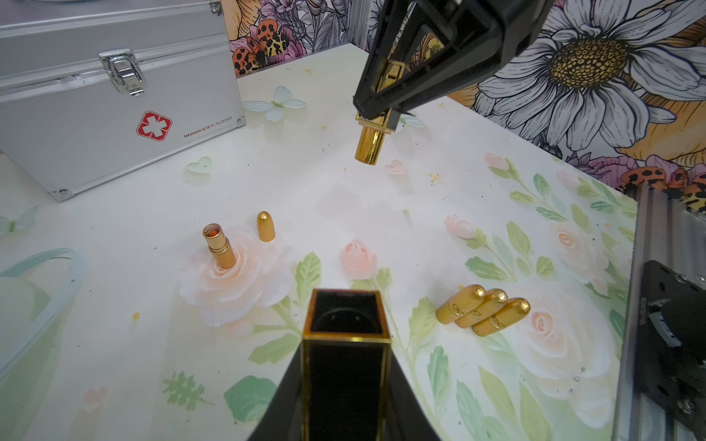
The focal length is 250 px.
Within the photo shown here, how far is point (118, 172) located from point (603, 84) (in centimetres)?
80.0

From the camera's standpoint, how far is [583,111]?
0.488 m

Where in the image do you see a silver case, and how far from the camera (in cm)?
(115, 126), 29.5 cm

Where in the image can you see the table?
[344, 199]

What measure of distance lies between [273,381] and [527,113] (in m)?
0.673

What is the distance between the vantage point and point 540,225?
1.255 ft

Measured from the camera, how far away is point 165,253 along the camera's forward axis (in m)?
0.281

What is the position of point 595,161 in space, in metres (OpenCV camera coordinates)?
(0.519, -0.099, 0.514)

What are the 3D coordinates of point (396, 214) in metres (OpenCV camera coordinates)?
(0.073, 0.002, 0.357)

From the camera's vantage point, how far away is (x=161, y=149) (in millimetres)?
348

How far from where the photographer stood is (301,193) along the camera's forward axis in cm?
35.7

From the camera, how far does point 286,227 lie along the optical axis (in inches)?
12.64

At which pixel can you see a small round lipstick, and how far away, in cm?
(220, 246), 24.8 cm

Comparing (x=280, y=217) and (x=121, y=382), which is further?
(x=280, y=217)

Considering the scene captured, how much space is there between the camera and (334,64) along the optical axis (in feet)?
1.983

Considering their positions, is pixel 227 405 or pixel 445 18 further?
pixel 227 405

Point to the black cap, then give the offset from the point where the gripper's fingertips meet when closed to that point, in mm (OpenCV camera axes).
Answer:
(346, 385), offset (0, -7, -28)

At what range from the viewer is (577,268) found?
0.343 meters

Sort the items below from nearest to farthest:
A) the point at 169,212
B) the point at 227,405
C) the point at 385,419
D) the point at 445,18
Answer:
1. the point at 385,419
2. the point at 445,18
3. the point at 227,405
4. the point at 169,212

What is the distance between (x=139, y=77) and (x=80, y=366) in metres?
0.277

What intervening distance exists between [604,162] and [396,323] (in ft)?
1.865
